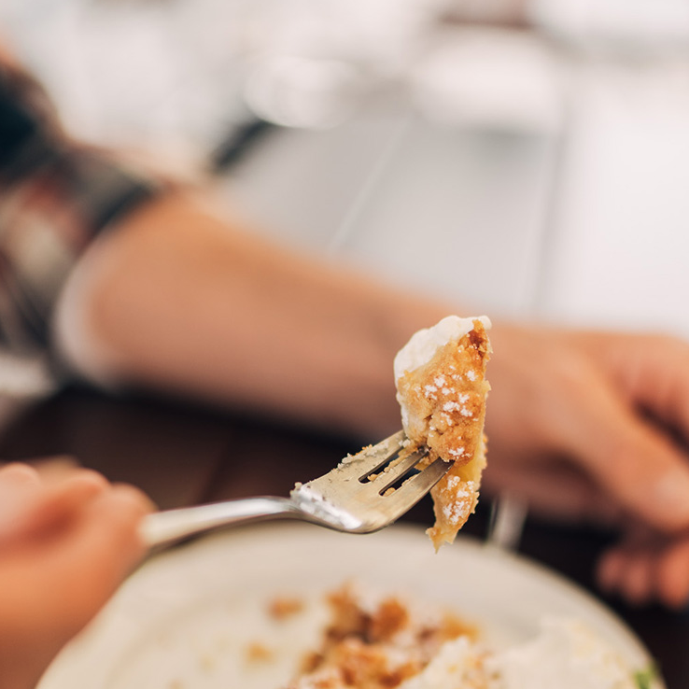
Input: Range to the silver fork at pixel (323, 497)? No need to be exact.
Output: 41 centimeters
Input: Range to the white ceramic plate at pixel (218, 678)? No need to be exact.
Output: 52 centimeters
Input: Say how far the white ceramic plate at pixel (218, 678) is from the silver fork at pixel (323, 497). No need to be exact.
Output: 13 centimeters
